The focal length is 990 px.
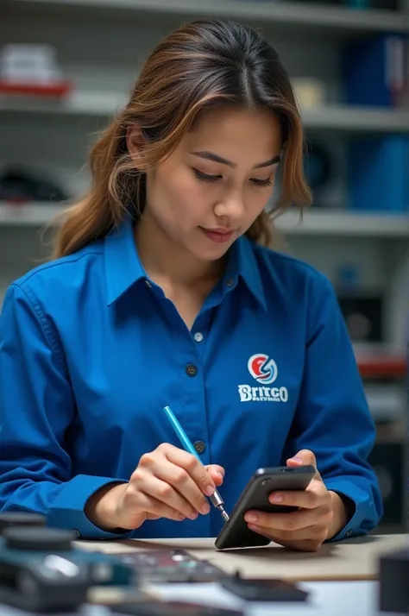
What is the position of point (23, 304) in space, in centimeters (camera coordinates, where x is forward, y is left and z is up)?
(148, 27, 1)

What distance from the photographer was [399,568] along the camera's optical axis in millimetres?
899

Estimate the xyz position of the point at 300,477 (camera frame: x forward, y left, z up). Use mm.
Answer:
(1180, -114, -202)

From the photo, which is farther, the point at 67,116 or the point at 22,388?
the point at 67,116

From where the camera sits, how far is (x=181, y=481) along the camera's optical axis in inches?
46.7

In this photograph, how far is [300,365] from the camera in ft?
5.26

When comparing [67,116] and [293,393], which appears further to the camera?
[67,116]

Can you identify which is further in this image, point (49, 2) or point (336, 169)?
point (336, 169)

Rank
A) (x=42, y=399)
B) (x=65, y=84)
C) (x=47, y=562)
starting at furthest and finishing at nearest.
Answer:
1. (x=65, y=84)
2. (x=42, y=399)
3. (x=47, y=562)

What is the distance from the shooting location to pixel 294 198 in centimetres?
168

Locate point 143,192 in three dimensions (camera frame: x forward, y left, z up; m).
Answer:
(1.66, 0.10, 0.19)

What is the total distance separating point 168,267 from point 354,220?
2035 mm

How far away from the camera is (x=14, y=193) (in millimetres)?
3277

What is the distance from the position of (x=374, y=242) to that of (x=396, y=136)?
1.47 feet

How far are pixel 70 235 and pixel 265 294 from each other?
34cm

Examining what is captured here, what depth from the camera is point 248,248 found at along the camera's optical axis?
5.53 feet

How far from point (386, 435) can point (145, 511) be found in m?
2.28

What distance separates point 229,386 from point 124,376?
0.55 ft

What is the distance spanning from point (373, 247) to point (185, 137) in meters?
2.62

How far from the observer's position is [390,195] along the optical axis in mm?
3658

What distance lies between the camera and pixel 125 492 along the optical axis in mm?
1247

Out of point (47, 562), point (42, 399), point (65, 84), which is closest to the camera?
point (47, 562)

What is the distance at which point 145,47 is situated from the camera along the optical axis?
3668mm
